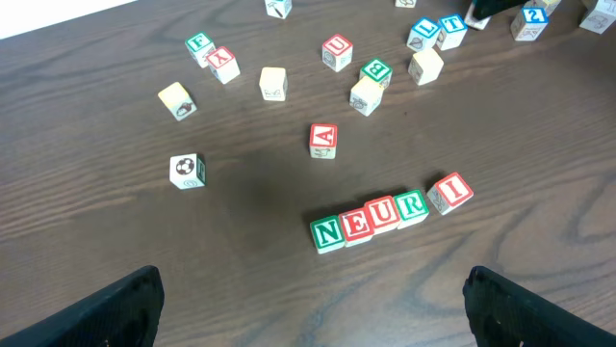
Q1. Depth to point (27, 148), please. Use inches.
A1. 15.9

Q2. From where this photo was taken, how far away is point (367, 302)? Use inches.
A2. 12.4

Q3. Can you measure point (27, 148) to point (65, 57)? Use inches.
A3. 6.1

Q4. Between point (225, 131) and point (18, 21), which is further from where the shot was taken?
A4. point (18, 21)

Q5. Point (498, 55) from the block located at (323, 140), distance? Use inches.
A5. 11.3

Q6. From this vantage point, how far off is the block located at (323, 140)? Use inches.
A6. 14.0

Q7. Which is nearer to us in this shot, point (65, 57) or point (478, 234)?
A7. point (478, 234)

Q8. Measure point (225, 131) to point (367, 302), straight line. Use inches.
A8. 10.3

